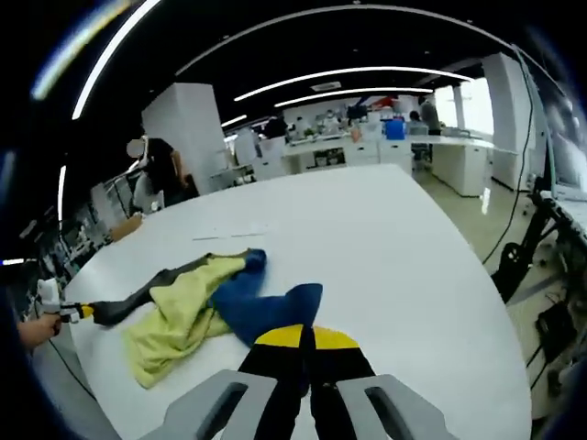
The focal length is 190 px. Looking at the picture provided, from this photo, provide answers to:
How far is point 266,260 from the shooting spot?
386 mm

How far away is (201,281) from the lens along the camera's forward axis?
0.30 meters

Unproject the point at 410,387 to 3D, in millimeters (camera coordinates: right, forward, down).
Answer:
(111, 132, 157)

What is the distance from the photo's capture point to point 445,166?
223.5cm

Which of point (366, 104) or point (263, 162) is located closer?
point (263, 162)

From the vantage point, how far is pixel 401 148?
1.89 metres

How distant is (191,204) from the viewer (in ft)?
3.54

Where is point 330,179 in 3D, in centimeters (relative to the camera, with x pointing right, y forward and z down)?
(12.1, 82.0, -24.7)

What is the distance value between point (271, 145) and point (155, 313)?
2368 mm

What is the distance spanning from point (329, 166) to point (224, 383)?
4.71 m

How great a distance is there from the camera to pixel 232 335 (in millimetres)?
241

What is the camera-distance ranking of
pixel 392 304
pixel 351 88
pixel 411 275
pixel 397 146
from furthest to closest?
pixel 351 88 → pixel 397 146 → pixel 411 275 → pixel 392 304

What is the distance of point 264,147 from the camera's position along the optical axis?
7.440 feet

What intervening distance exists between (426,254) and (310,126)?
5.89 m

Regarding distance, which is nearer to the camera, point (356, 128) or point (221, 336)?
point (221, 336)

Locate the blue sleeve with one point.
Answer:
(266, 307)

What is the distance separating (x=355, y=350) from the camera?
7.9cm

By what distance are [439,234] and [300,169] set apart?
2.88 metres
